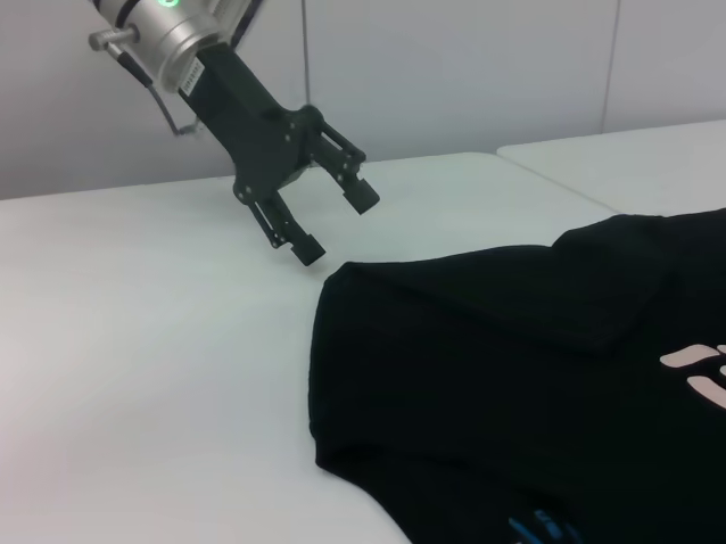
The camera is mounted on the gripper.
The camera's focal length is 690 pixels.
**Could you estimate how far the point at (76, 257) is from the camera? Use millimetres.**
roughly 527 mm

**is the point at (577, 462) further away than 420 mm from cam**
no

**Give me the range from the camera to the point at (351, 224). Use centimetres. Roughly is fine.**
roughly 59 cm

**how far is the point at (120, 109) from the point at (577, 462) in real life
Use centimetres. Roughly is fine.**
roughly 59 cm

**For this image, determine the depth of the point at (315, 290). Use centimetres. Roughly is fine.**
roughly 48 cm

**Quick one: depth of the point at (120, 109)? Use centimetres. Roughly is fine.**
roughly 72 cm

